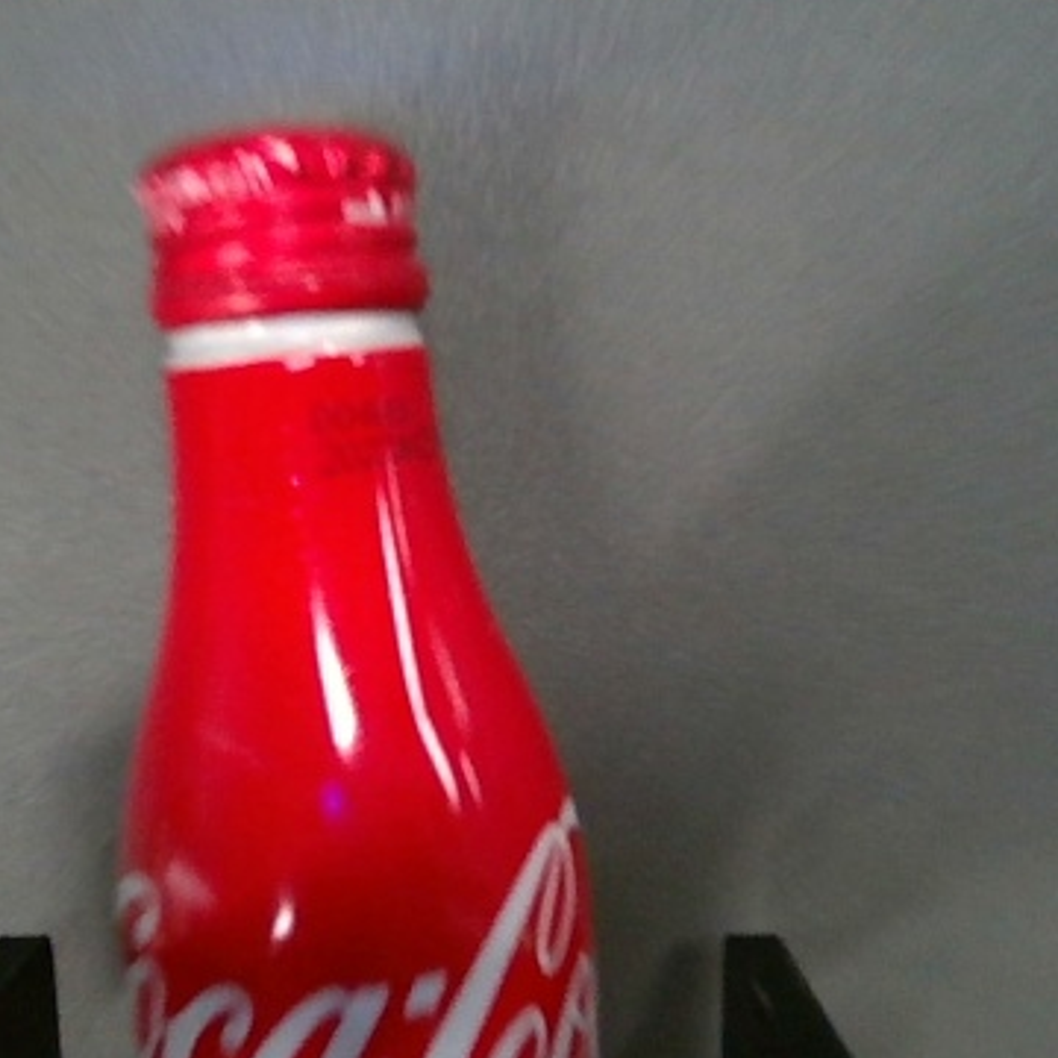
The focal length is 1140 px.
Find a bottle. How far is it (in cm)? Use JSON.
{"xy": [354, 903], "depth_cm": 11.4}
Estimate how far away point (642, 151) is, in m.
0.14
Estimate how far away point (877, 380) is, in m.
0.15
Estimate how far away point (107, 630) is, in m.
0.15
